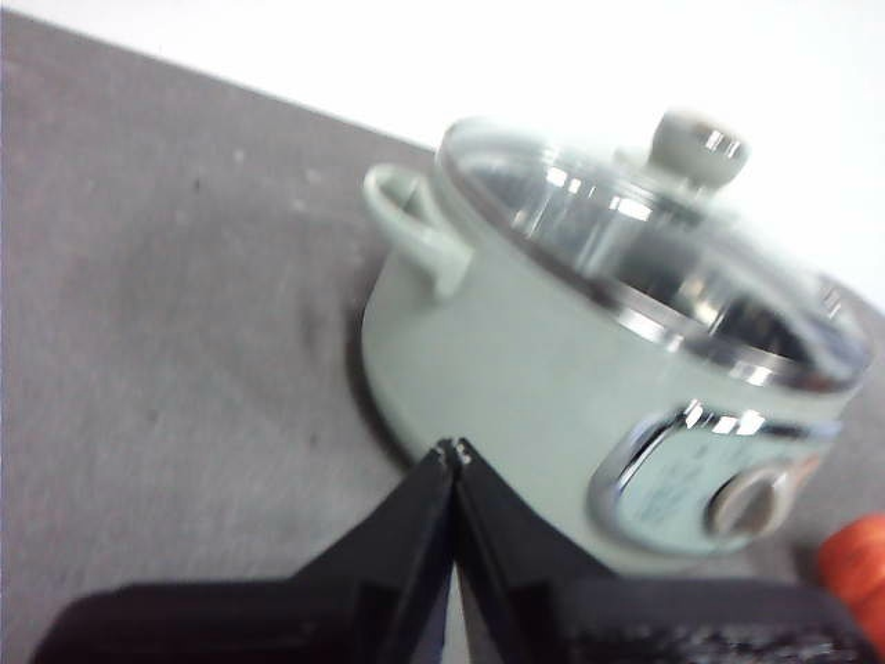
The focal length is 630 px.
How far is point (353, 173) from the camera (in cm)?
63.4
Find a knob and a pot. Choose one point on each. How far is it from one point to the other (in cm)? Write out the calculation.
Knob: at (701, 152), depth ≈ 29.4 cm
Pot: at (575, 314), depth ≈ 23.8 cm
Difference across the image ≈ 10.3 cm
Depth difference = 29.4 − 23.8 = 5.6 cm
Straight-line distance = √(difference across the image² + depth difference²) = √(10.3² + 5.6²) = 11.7 cm
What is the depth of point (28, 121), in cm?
46.3
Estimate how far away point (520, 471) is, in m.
0.270
